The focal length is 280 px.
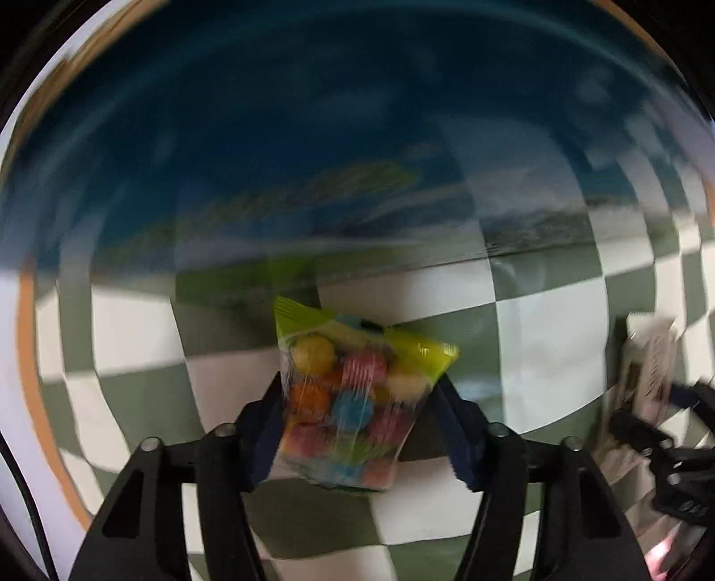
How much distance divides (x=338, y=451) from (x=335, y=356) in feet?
0.125

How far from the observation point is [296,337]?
0.098 meters

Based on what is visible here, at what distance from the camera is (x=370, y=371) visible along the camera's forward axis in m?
0.096

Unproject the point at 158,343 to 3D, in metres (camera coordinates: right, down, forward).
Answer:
(-0.104, 0.021, 0.111)

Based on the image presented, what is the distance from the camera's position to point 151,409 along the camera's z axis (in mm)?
107

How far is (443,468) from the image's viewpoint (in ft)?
0.376

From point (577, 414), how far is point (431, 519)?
0.101 metres

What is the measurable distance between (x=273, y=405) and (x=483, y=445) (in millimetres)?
71

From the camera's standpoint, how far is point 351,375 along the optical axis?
0.314 feet

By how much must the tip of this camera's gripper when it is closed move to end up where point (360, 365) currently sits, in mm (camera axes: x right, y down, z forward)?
(0, -12, -34)

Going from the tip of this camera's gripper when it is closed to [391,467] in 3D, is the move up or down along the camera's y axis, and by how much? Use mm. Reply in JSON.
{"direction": "down", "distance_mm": 32}

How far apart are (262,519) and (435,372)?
0.131 m

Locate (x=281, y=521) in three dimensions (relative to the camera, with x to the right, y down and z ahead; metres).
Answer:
(-0.045, 0.124, 0.114)

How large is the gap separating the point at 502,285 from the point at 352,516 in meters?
0.142

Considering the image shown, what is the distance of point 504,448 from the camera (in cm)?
6.4

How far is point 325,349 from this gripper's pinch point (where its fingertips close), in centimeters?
4.0

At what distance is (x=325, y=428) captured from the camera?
0.308 feet

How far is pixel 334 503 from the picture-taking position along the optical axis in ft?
0.378

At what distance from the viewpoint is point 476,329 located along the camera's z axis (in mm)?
116

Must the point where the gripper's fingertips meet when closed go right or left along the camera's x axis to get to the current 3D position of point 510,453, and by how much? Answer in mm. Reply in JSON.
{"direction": "right", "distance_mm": 42}

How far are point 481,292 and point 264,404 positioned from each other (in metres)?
0.101

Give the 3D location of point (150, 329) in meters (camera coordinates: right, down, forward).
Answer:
(-0.109, 0.014, 0.110)
